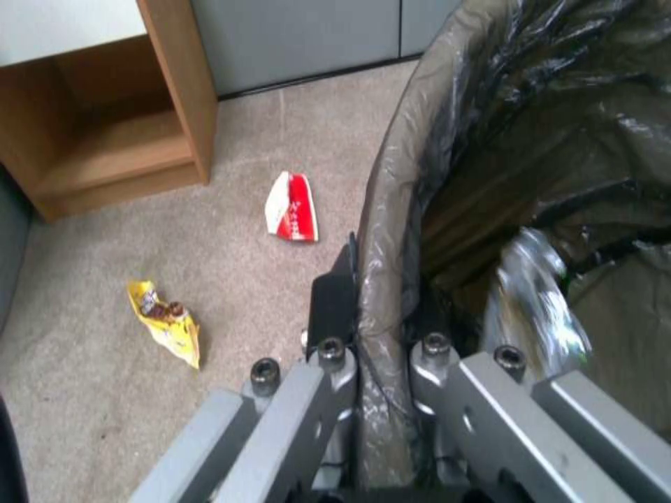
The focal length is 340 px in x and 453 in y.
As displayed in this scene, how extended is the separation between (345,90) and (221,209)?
45.5cm

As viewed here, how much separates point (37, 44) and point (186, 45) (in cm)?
26.9

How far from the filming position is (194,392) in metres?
0.541

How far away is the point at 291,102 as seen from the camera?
97.2 cm

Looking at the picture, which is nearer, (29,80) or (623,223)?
(623,223)

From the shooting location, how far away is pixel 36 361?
0.602 m

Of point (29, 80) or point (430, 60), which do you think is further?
point (29, 80)

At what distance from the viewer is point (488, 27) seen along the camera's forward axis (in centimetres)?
12.8

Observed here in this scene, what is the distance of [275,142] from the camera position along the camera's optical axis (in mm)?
873

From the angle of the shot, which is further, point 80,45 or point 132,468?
point 80,45

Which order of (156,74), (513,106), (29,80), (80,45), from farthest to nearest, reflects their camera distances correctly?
(156,74) → (29,80) → (80,45) → (513,106)

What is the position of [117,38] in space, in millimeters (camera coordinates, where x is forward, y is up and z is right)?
(618, 295, -395)

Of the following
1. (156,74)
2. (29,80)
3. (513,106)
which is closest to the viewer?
(513,106)

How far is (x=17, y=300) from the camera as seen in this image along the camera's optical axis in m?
0.678

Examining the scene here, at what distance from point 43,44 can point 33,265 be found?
1.132 ft

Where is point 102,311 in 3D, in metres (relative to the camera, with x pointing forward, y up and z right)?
(0.644, -0.080, -0.440)

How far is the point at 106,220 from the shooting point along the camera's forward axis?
782 mm

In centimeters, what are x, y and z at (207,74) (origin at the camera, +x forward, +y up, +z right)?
(92.4, 36.7, -34.6)

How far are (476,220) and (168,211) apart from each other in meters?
0.738

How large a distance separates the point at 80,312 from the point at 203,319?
254 mm

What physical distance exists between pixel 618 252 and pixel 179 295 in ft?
2.103

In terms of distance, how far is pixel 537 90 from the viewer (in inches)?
6.39

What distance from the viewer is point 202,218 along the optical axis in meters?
0.751
